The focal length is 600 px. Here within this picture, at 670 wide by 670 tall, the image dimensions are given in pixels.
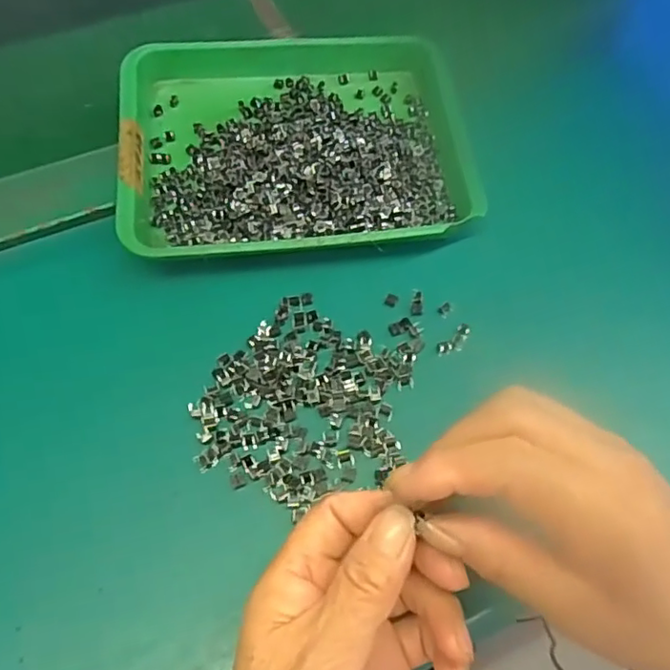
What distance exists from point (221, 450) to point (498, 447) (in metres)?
0.153

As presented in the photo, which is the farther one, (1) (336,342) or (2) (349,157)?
(2) (349,157)

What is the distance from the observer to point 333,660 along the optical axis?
0.623 ft

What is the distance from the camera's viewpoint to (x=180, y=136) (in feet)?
1.284

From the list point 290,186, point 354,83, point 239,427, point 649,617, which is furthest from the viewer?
point 354,83

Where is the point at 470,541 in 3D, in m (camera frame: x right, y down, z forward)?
(0.046, 0.071, 0.204)

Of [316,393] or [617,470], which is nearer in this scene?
[617,470]

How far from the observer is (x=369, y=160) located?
0.376 m

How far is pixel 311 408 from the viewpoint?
309 mm

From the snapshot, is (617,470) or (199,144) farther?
(199,144)

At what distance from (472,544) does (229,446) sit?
13.9cm

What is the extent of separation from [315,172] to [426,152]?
80mm

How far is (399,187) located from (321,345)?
0.119 meters

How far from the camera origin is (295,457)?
0.296 metres

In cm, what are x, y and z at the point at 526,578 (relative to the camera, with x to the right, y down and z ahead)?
(6.4, 8.1, 19.8)

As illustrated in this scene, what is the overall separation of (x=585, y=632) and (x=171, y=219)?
298 millimetres

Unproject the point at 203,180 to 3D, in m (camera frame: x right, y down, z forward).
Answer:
(-0.082, -0.096, 0.370)

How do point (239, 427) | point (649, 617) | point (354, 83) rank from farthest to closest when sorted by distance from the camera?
point (354, 83) → point (239, 427) → point (649, 617)

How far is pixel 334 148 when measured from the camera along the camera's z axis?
375mm

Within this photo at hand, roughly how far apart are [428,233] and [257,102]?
15.5 cm

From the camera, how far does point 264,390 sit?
1.029 feet

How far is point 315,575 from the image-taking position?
0.725 feet

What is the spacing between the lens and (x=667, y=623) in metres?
0.188
